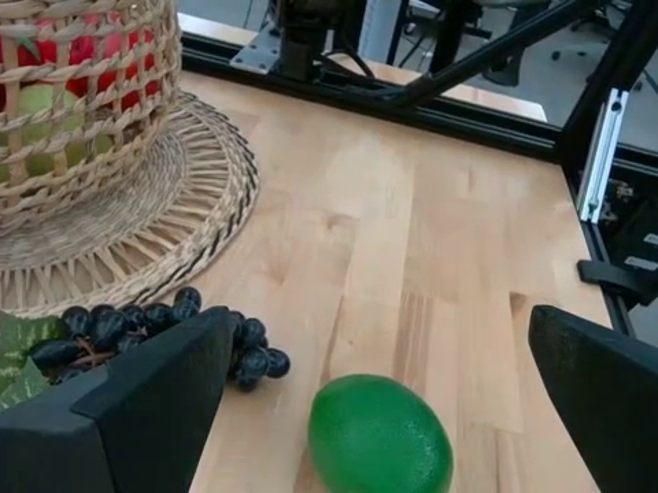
Q1. Dragging the mouse pointer from the green leaf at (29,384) to the large green lime-like fruit at (380,447) in this image, which way would it move, left or right?
A1. right

Q2. Before grasping, the arm should get the basket at (39,80) into the image centre. Should the camera yaw right or left?
A2. left

Q3. Would sliding the large green lime-like fruit at (380,447) a little rightward in the image bring it nearer to the green leaf?
A3. no

